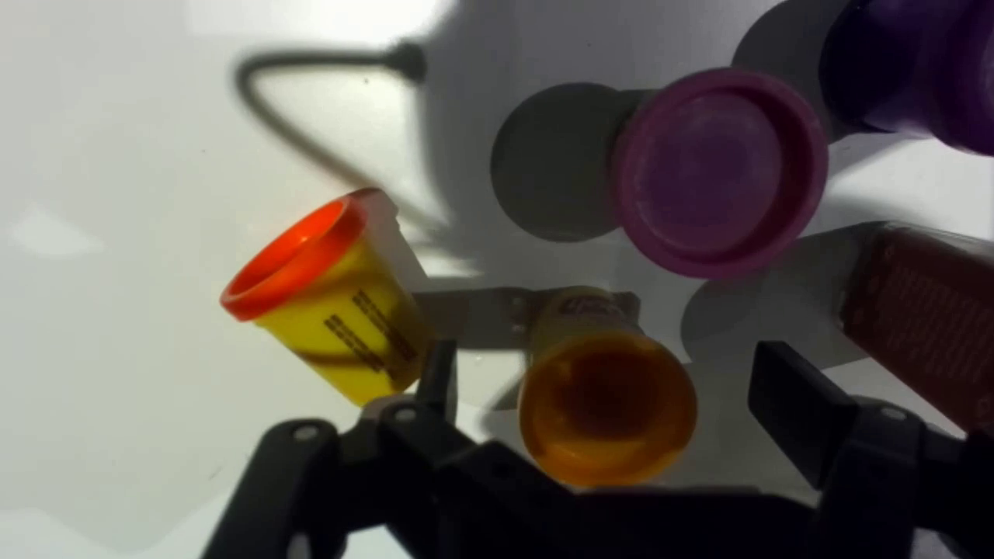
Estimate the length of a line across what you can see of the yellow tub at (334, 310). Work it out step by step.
Actual span ≈ 6.3 cm
Edge pixels: (292, 226), (355, 404)
Apparent span = √((355 - 292)² + (404 - 226)²) = 189 px
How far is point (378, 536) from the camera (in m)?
0.252
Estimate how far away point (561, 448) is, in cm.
17.0
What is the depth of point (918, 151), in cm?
19.1
